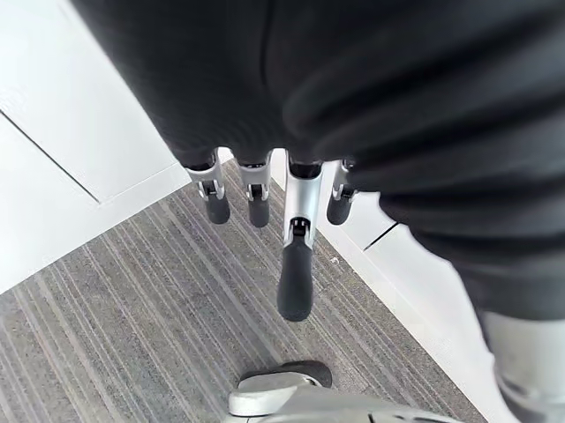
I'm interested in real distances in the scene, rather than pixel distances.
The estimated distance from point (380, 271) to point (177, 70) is 55.8 cm.
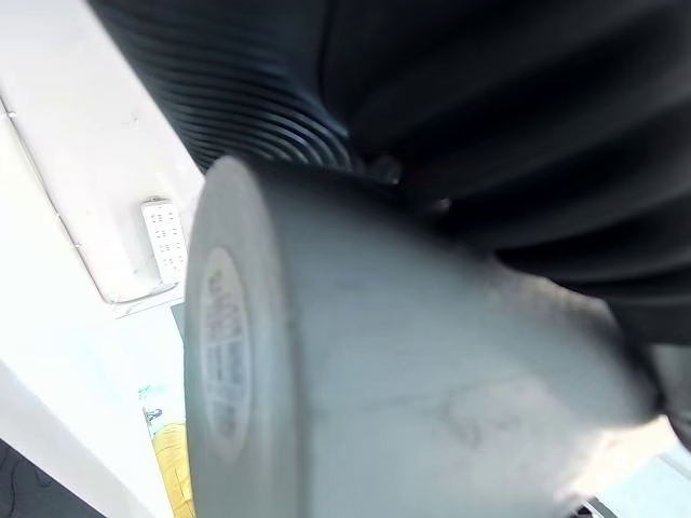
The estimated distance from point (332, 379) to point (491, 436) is 3.4 cm.
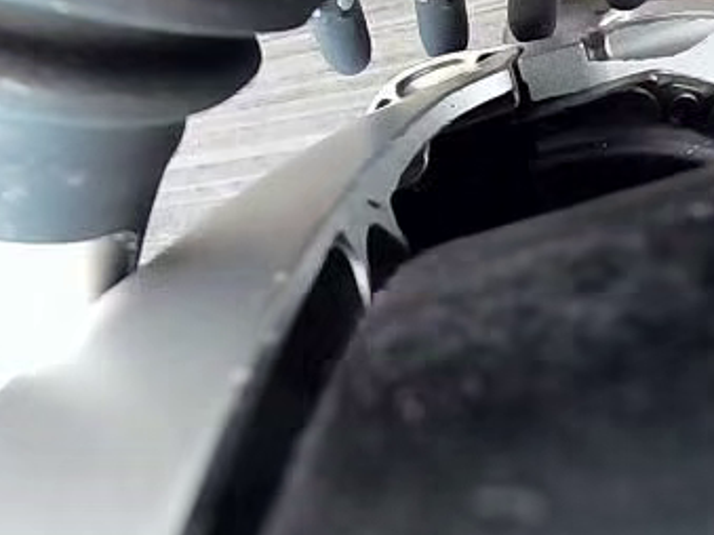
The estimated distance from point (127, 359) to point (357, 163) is 2.7 cm.
